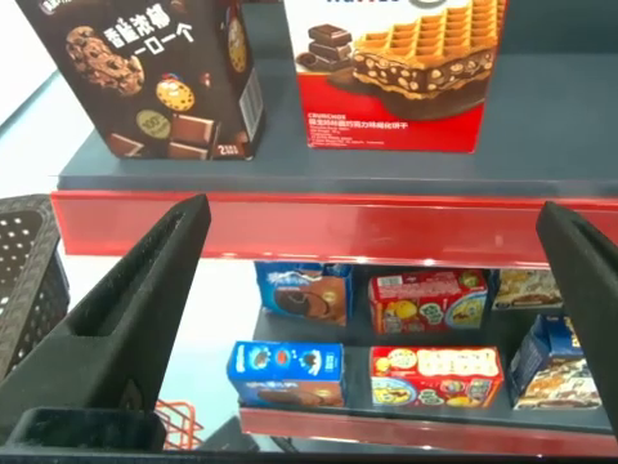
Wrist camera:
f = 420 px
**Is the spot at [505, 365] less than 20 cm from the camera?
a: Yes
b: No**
b

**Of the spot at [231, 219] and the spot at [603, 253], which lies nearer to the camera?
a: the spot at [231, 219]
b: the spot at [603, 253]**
b

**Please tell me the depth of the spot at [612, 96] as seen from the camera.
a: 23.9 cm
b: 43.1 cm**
a

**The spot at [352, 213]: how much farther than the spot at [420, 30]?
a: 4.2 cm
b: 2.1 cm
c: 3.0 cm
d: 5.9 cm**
a

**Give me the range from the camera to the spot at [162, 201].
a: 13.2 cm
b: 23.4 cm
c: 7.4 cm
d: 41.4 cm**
b

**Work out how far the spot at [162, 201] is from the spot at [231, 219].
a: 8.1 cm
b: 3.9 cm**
b

